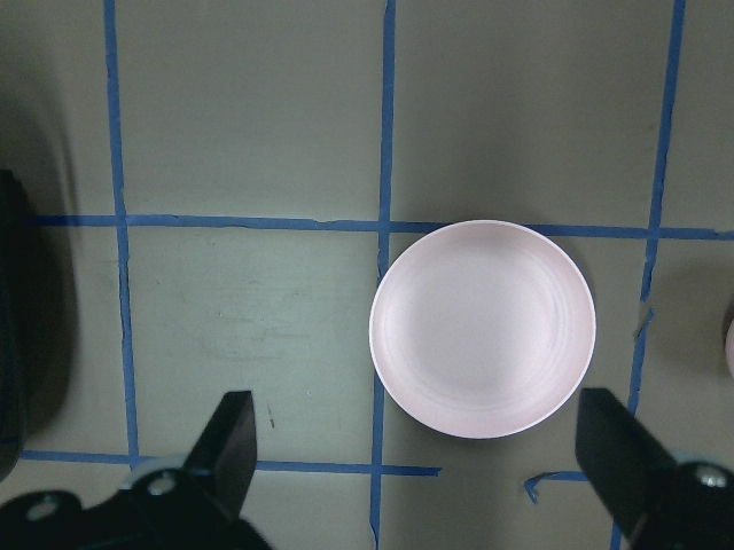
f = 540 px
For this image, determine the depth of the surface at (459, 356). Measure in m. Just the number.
0.498
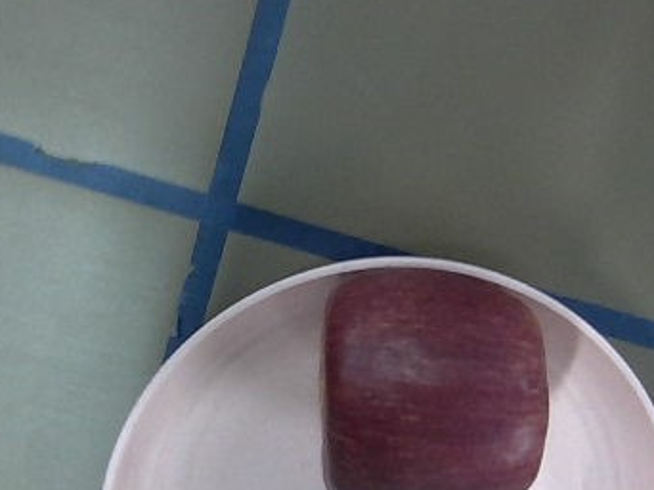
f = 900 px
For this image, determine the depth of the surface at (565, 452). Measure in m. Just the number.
0.310
